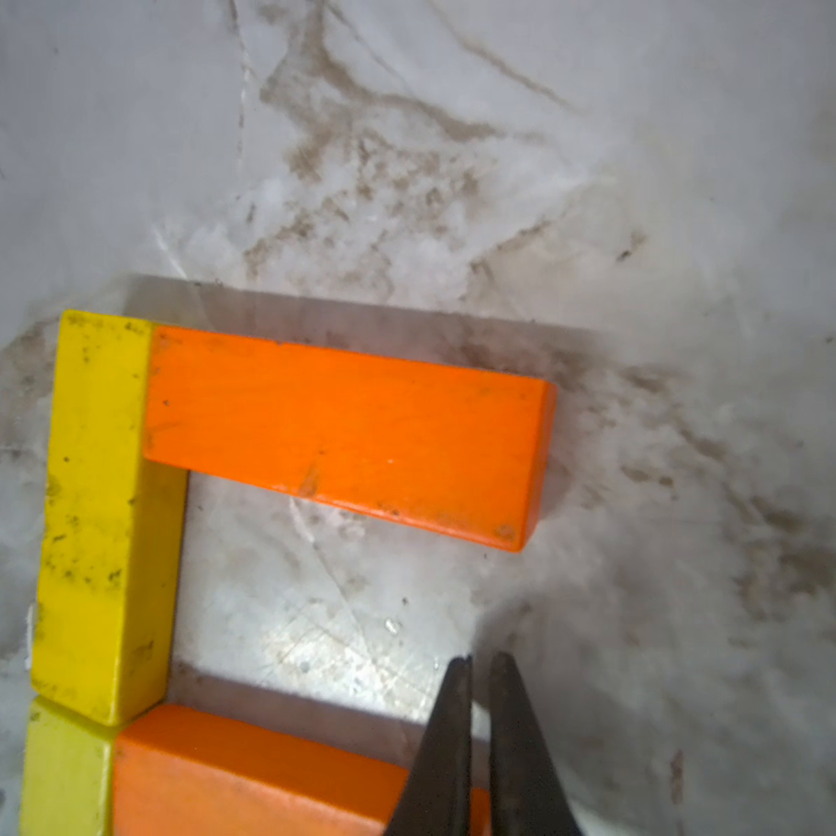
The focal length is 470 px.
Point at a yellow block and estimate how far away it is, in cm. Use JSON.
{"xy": [113, 497], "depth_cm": 10.7}
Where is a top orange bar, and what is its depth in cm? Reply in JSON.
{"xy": [410, 442], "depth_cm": 8.7}
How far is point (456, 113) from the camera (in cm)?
9.8
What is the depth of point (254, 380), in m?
0.10
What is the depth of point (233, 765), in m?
0.10
